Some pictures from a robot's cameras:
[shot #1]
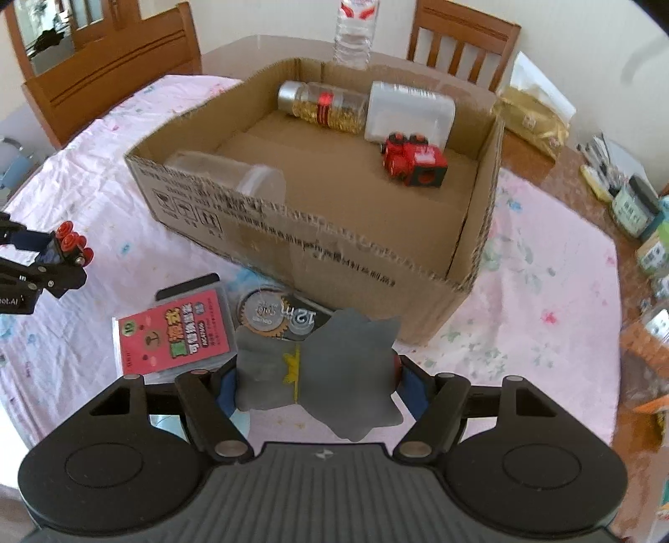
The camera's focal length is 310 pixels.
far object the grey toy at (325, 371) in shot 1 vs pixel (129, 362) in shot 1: Pixel (129, 362) in shot 1.
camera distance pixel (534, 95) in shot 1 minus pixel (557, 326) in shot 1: 10.8 centimetres.
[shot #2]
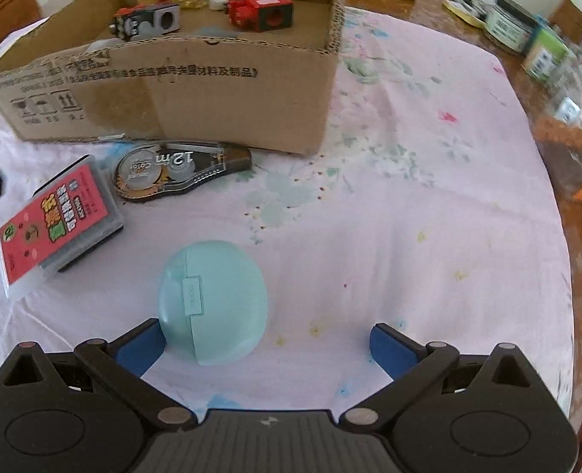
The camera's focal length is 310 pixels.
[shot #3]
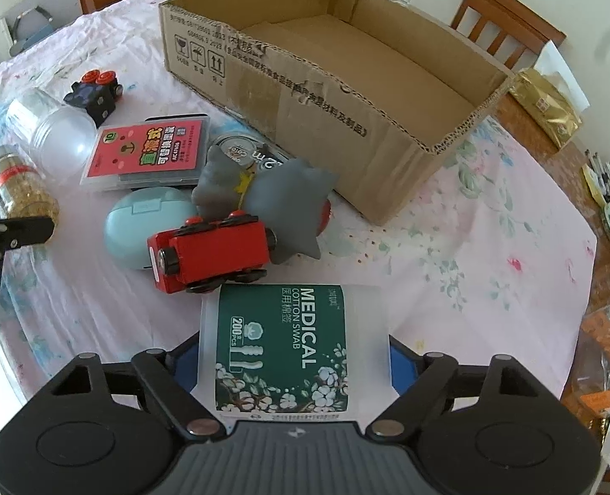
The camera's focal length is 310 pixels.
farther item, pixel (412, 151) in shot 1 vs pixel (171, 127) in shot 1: Pixel (412, 151) in shot 1.
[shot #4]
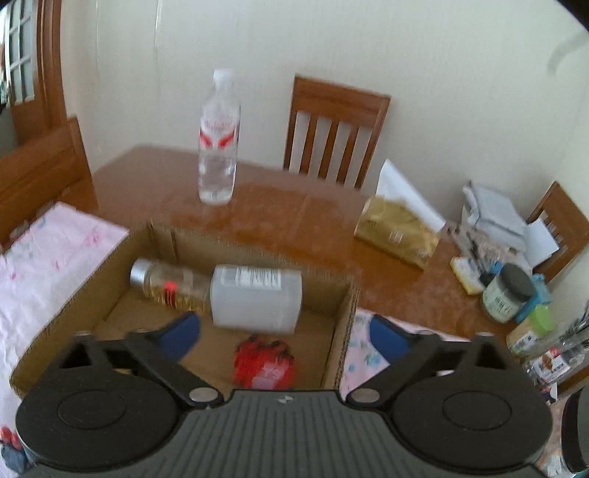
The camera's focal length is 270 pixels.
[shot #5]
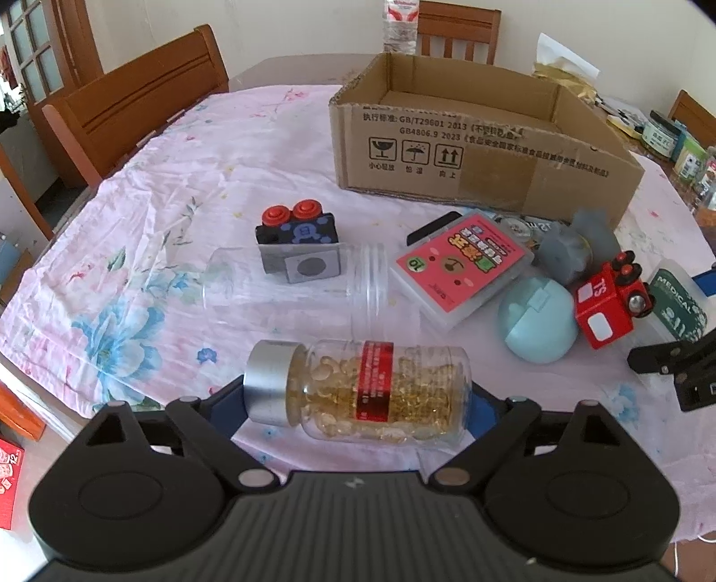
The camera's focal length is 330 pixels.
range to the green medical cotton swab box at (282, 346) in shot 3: 11.4 centimetres.
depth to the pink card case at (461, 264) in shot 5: 18.9 centimetres.
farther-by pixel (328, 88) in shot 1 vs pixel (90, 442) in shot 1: 23.1 centimetres.
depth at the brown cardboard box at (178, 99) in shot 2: 15.3 centimetres.
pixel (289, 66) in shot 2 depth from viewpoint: 13.0 centimetres.
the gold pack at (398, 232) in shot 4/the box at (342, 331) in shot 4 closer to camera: The box.
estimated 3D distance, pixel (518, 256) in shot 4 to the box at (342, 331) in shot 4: 101.3 centimetres.
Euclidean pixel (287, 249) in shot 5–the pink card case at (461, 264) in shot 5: 10.0 centimetres.
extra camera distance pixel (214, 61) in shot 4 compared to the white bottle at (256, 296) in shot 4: 74.1 centimetres.
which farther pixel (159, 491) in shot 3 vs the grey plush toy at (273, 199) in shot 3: The grey plush toy at (273, 199) in shot 3.
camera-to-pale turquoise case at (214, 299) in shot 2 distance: 13.1 centimetres.
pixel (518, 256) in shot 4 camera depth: 77.8 centimetres.
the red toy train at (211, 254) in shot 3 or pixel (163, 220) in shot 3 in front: The red toy train at (211, 254) in shot 3.
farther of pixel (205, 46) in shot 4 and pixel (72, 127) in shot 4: Pixel (205, 46) in shot 4.
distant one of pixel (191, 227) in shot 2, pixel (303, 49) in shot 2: Pixel (191, 227) in shot 2.
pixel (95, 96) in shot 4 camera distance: 122.1 centimetres.
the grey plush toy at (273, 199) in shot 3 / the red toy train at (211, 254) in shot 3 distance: 4.8 centimetres.
